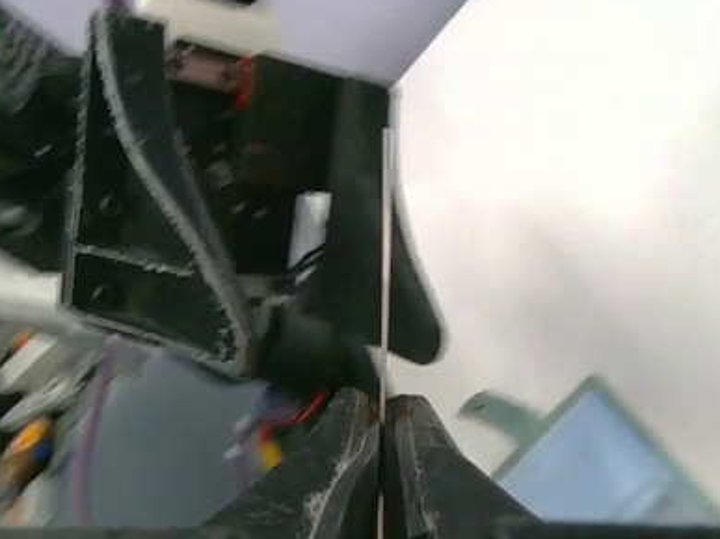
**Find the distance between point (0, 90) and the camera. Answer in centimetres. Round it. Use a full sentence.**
Looking through the camera, point (0, 90) is about 28cm away.

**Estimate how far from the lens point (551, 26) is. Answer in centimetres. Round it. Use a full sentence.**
Point (551, 26) is at a depth of 57cm.

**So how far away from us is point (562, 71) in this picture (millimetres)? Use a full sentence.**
From where the picture was taken, point (562, 71) is about 534mm away.

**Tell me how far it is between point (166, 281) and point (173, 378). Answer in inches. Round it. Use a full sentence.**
Taking depth into account, point (166, 281) and point (173, 378) are 23in apart.

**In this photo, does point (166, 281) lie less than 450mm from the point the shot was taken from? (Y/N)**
Y

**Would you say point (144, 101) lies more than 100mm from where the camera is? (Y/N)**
Y

